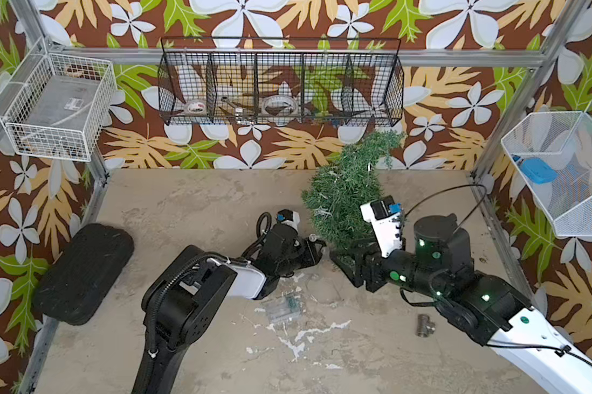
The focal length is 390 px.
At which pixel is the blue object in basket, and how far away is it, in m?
(539, 172), 0.867 m
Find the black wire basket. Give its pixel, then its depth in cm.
(211, 79), 98.1 cm
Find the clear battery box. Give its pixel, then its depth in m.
(289, 308), 0.943 m
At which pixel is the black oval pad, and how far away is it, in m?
(76, 283), 0.918 m
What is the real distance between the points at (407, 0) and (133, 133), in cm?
79.2
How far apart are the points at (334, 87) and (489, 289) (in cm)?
64.6
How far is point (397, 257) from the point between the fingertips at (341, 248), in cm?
12.2
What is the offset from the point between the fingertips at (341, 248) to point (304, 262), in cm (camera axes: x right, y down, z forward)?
-4.8, 5.0, 20.1
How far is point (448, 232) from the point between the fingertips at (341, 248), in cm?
22.3
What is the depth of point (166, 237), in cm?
108.5
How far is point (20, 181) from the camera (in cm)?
87.7
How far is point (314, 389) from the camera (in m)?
0.836
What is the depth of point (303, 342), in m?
0.899
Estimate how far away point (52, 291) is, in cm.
90.9
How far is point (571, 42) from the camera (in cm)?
90.4
